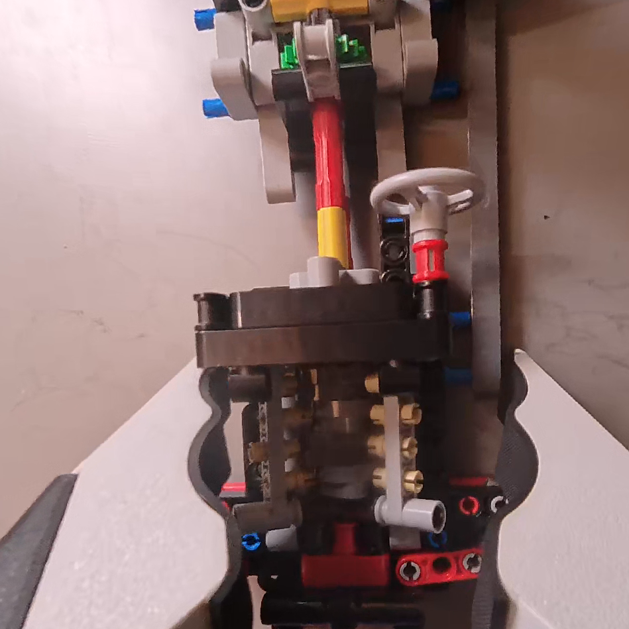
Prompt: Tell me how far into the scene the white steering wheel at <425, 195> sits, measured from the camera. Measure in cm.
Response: Approximately 11.7 centimetres

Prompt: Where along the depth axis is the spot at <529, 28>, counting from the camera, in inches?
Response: Approximately 6.3 inches

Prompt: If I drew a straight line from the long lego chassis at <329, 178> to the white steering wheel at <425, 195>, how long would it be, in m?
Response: Approximately 0.032 metres

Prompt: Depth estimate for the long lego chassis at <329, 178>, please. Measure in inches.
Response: Approximately 5.6 inches

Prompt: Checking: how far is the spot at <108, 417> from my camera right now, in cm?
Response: Approximately 18.6 centimetres

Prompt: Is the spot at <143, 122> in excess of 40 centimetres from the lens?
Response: No

